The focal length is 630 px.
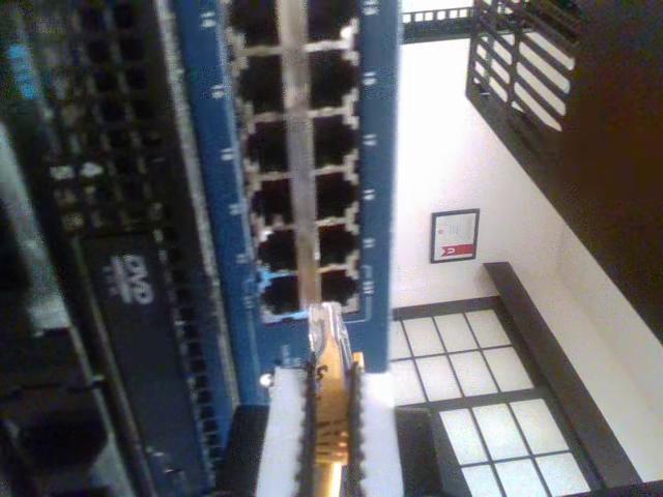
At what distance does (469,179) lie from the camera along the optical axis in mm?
4389

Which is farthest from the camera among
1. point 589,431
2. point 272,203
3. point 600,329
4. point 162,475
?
point 600,329

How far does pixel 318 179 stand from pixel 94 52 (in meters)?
0.057

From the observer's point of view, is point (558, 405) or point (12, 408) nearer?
point (12, 408)

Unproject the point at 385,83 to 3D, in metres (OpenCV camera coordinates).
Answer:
(0.010, -0.035, 0.135)

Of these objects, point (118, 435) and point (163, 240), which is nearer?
point (163, 240)

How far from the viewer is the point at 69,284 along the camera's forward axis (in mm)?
139

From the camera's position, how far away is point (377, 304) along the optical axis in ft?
0.565

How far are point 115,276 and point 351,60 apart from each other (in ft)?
0.228

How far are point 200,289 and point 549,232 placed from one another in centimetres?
490.9

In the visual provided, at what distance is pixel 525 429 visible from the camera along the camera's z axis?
12.249 feet

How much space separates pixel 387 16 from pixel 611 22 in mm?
258

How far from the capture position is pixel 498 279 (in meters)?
4.968

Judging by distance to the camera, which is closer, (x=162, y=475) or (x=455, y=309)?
(x=162, y=475)

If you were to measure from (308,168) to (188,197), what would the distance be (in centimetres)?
2.8

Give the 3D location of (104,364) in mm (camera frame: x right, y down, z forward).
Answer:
(-57, 29, 155)

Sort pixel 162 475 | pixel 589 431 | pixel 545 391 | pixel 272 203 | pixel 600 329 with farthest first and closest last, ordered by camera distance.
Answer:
pixel 600 329 → pixel 545 391 → pixel 589 431 → pixel 162 475 → pixel 272 203

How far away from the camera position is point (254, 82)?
0.434 feet

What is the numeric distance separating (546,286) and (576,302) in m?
0.269

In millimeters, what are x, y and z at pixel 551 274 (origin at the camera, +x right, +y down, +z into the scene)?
(1686, 228, 5026)

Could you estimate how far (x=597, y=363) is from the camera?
4181 mm

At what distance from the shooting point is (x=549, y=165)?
432 millimetres

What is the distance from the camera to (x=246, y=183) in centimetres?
14.4
